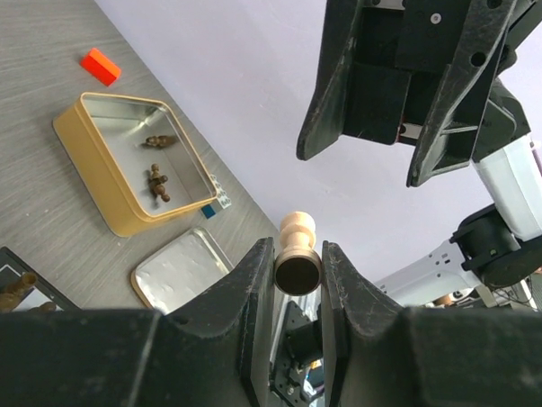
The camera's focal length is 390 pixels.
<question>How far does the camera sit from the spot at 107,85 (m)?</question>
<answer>0.645</answer>
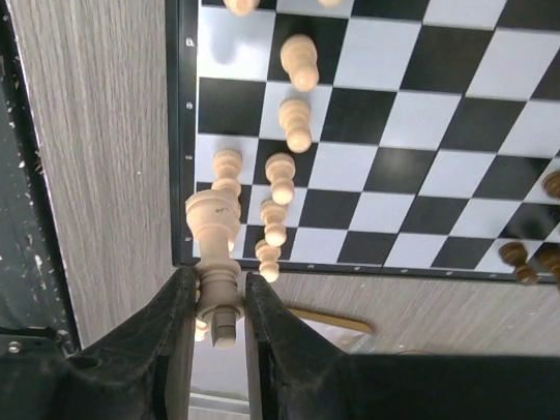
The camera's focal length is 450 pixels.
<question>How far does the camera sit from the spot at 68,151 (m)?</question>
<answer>0.249</answer>
